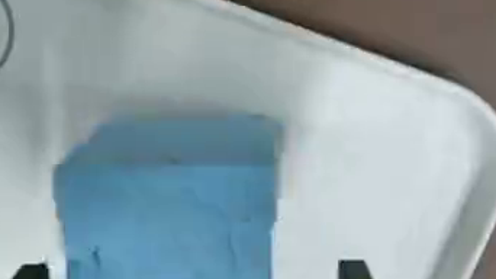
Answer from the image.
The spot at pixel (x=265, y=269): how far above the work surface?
Its height is 5.7 centimetres.
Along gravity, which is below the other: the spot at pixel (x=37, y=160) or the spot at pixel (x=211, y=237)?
It's the spot at pixel (x=37, y=160).
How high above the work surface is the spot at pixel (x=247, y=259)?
Its height is 5.7 centimetres.
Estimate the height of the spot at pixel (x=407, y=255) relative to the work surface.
Its height is 0.0 centimetres.
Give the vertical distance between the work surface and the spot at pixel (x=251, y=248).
It's 5.7 centimetres up.
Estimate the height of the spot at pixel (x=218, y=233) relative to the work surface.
It's 5.7 centimetres up.
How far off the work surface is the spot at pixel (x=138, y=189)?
Its height is 5.6 centimetres.
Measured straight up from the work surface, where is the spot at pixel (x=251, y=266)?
Its height is 5.7 centimetres.
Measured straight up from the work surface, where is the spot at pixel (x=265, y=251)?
Its height is 5.7 centimetres.
